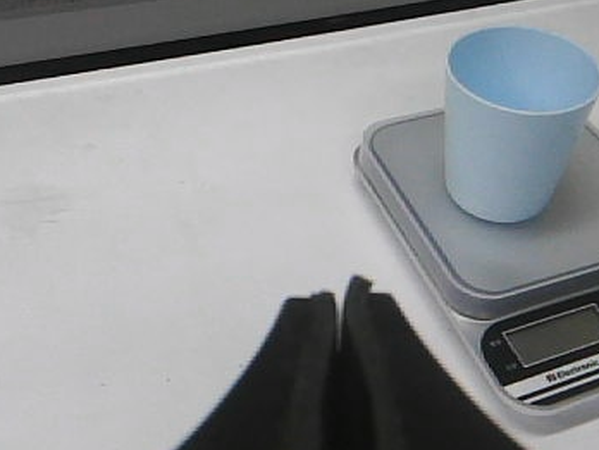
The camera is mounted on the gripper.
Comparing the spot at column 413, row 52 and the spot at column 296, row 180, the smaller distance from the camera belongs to the spot at column 296, row 180.
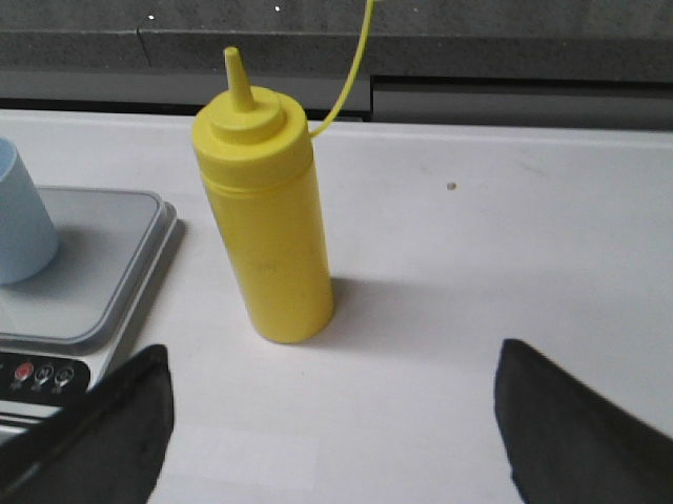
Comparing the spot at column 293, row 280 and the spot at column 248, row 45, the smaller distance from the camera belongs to the spot at column 293, row 280.
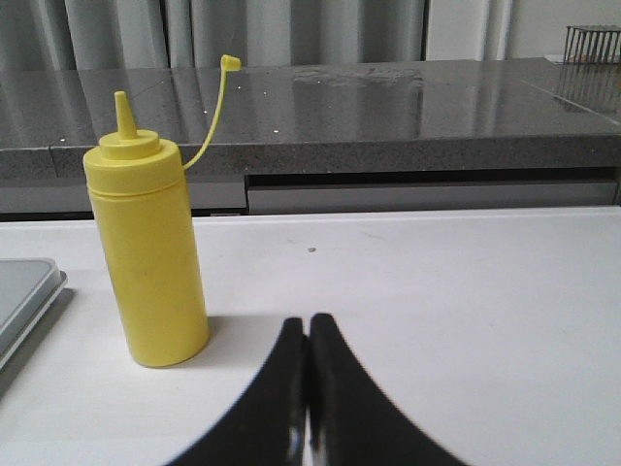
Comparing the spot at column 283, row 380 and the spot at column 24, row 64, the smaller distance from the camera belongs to the spot at column 283, row 380.
